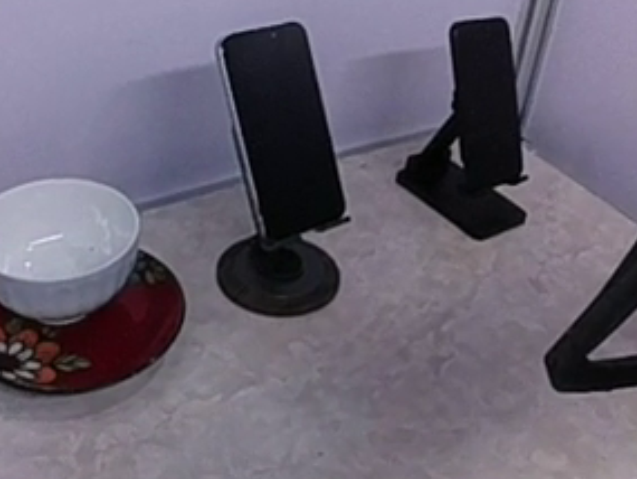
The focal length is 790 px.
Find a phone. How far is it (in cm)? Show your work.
Location: (269, 74)
Edge pixels: (258, 30), (304, 231)
Size in the image = √((304 − 258)² + (231 − 30)²) = 206 px
True size ≈ 14.2 cm
Distance from the camera = focal length × true size ÷ size in the image = 790 × 14.2 ÷ 206 = 54.5 cm
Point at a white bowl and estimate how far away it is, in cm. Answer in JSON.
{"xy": [52, 242], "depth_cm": 53.6}
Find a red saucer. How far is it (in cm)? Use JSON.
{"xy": [70, 359], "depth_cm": 49.8}
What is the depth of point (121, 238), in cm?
52.4
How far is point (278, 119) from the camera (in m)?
0.526
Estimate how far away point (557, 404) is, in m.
0.538
